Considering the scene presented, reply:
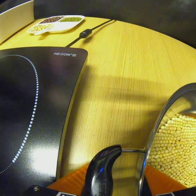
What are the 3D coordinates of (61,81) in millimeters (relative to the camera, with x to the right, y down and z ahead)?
(-43, -23, 136)

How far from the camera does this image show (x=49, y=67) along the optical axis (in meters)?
0.15

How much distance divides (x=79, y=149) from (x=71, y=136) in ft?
0.08

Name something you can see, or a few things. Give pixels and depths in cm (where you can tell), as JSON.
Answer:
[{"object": "table", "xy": [120, 82], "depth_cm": 20.3}, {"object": "pot", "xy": [195, 142], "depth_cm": 14.9}, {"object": "induction cooktop", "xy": [4, 116]}]

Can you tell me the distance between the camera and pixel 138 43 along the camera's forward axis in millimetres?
277

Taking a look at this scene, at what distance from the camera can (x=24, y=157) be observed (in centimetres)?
9.1

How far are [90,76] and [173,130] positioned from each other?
0.17 metres

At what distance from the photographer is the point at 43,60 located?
0.15m

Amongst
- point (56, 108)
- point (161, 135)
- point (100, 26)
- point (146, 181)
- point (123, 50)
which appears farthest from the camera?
point (100, 26)

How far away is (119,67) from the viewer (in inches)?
8.74

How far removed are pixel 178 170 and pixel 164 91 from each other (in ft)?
0.54

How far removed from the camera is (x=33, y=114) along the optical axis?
4.47 inches

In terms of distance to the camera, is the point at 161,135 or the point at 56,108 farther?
the point at 161,135

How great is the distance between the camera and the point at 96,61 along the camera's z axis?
22.5cm

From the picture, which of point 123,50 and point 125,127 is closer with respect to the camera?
point 125,127

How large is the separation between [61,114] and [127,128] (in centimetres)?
9.8

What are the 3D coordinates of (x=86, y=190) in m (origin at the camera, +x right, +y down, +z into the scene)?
(-0.014, 0.087, 0.074)

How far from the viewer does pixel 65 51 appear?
0.16 metres
